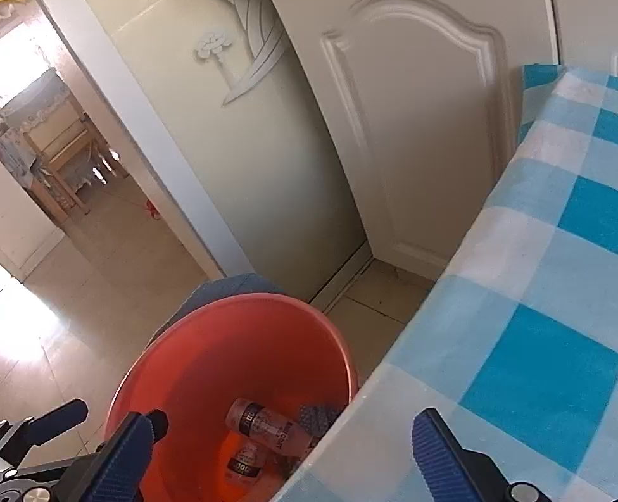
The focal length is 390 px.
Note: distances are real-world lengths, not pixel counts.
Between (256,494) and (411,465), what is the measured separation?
32.7 cm

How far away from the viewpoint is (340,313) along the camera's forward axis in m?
0.926

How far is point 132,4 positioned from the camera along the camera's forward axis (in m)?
0.456

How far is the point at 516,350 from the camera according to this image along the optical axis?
0.460 feet

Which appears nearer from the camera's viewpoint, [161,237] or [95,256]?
[161,237]

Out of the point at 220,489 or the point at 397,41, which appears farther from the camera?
the point at 397,41

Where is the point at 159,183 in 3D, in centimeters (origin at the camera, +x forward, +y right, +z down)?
(57.0, -22.9, -11.0)

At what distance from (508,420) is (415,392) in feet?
0.129

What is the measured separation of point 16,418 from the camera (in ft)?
3.654

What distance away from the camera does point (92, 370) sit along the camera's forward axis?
114.0 cm

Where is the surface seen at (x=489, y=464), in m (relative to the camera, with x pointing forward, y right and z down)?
(0.078, 0.046, 0.050)

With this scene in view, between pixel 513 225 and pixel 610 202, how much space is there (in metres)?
0.068

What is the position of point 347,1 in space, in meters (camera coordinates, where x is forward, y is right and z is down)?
(0.443, 0.056, -0.337)

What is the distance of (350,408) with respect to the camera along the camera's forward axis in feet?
0.498

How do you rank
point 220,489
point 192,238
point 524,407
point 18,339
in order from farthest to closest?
1. point 18,339
2. point 192,238
3. point 220,489
4. point 524,407

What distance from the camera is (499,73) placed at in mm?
382

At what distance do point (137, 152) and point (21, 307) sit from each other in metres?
1.826

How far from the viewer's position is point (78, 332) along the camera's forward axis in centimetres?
133.0

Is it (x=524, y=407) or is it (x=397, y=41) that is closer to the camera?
(x=524, y=407)

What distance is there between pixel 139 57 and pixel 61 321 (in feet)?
4.533

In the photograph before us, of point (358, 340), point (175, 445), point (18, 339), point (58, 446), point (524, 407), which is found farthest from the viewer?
point (18, 339)

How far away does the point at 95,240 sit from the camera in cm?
184.9

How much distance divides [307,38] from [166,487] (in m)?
0.609
